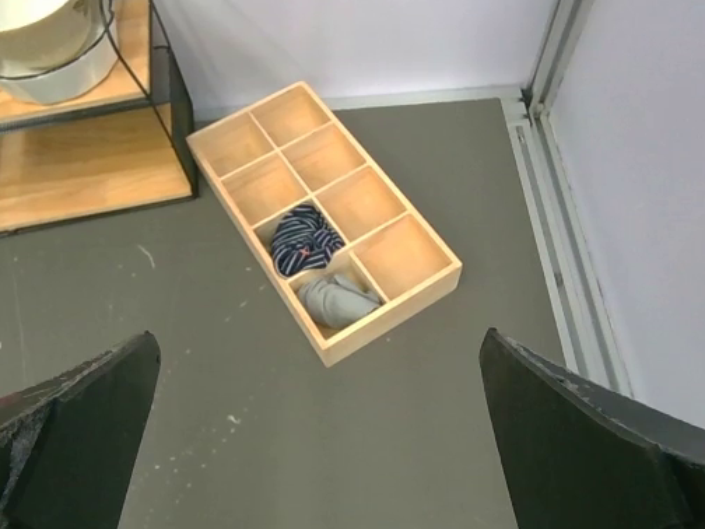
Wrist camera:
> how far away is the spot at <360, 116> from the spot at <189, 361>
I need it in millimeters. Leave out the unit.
373
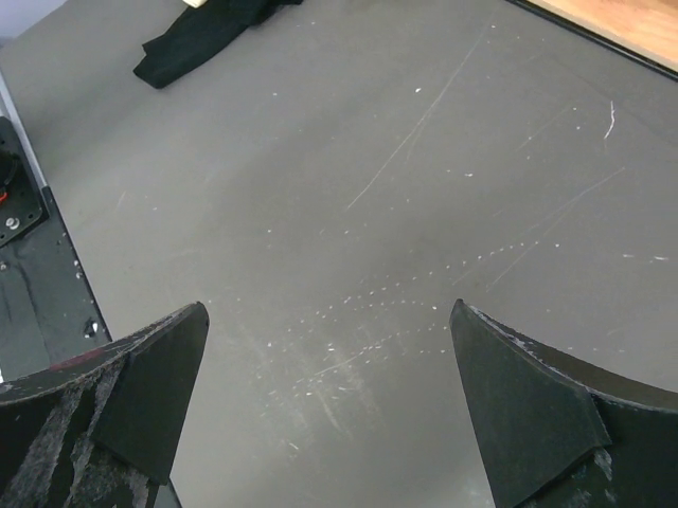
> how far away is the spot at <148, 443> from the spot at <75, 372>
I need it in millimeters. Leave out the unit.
31
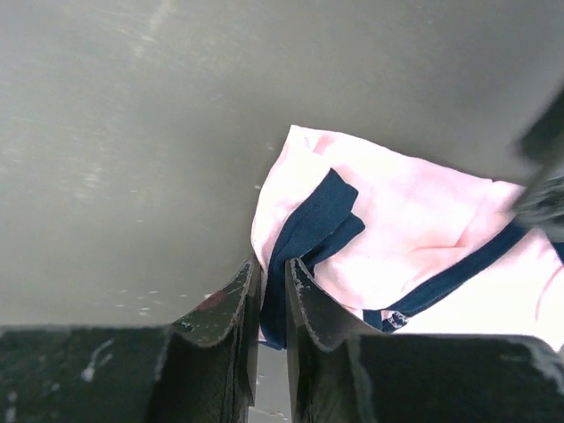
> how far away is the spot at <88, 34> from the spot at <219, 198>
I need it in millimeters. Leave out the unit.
73
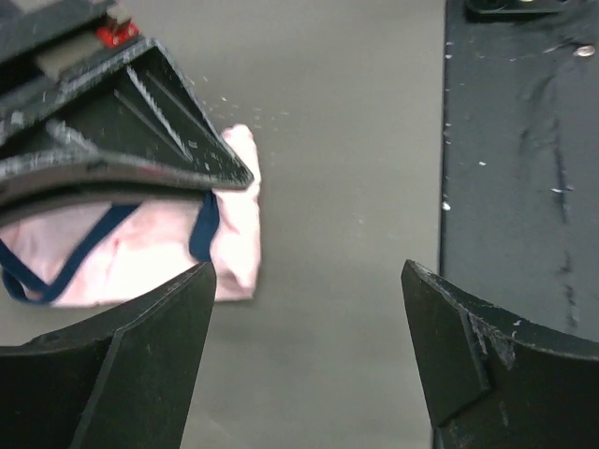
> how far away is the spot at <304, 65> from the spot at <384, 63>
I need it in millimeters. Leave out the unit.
52
